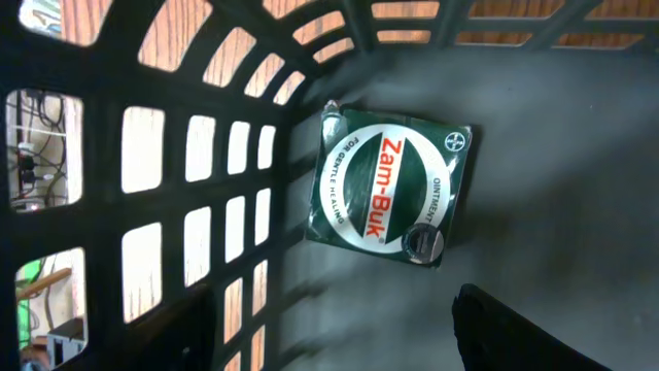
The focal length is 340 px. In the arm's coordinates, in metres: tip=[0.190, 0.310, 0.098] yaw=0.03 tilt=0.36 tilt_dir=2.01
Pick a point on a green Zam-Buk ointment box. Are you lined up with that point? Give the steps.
Green Zam-Buk ointment box: pixel (391, 186)
Going straight down, the gripper lands at: (348, 248)
Error right in the picture ≈ 0.018 m
Error up in the picture ≈ 0.028 m
Picture right, in the arm's axes = (cos(yaw), sin(yaw)) = (cos(0.03), sin(0.03)) = (1.000, 0.030)
Picture up, in the arm's axes = (-sin(yaw), cos(yaw)) = (-0.030, 1.000)
Move = error right × picture right + error up × picture up = 0.018 × (1.000, 0.030) + 0.028 × (-0.030, 1.000) = (0.017, 0.029) m
Target = tip + move = (0.190, 0.310) + (0.017, 0.029) = (0.207, 0.339) m
Distance to move = √(0.017² + 0.029²) = 0.034 m
Lined up (within 0.02 m)? 0.034 ≥ 0.02, so no
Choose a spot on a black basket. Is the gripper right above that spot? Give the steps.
Black basket: pixel (93, 62)
Going straight down, the gripper lands at: (348, 248)
Error right in the picture ≈ -0.044 m
Error up in the picture ≈ 0.061 m
Picture right, in the arm's axes = (cos(yaw), sin(yaw)) = (cos(0.03), sin(0.03)) = (1.000, 0.030)
Picture up, in the arm's axes = (-sin(yaw), cos(yaw)) = (-0.030, 1.000)
Move = error right × picture right + error up × picture up = -0.044 × (1.000, 0.030) + 0.061 × (-0.030, 1.000) = (-0.046, 0.060) m
Target = tip + move = (0.190, 0.310) + (-0.046, 0.060) = (0.144, 0.370) m
Distance to move = √((-0.046)² + 0.060²) = 0.076 m
Lined up (within 0.02 m)? 0.076 ≥ 0.02, so no
